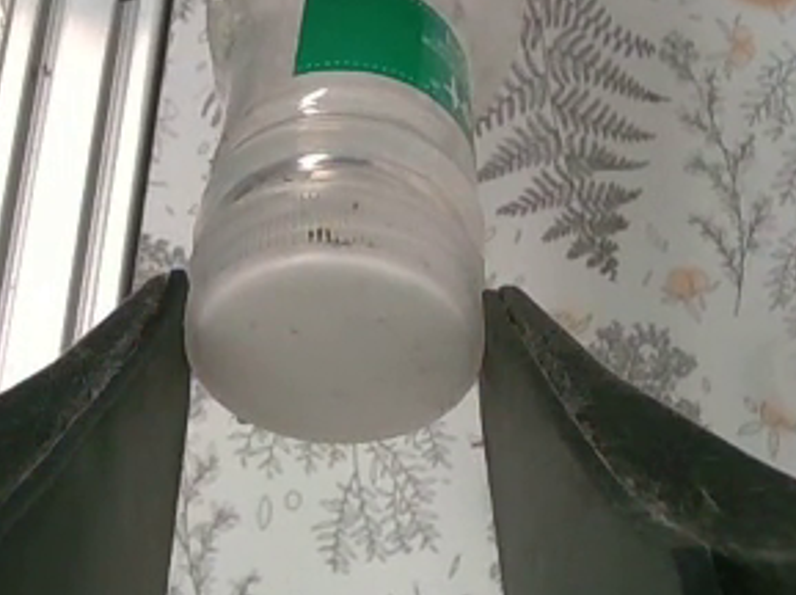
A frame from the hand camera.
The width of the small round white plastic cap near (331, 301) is 36 millimeters.
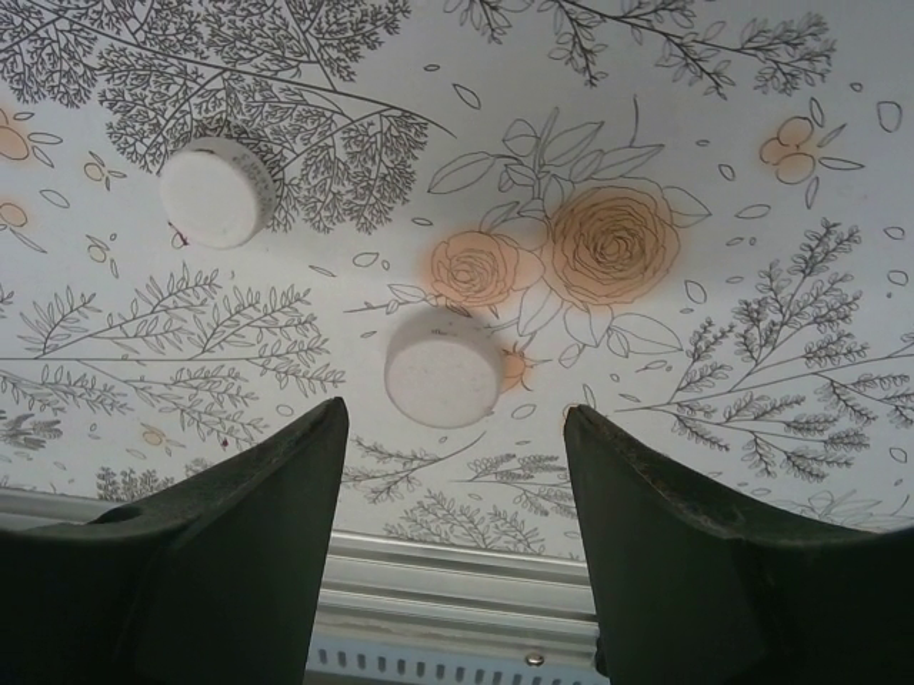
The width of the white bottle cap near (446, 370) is 37 millimeters.
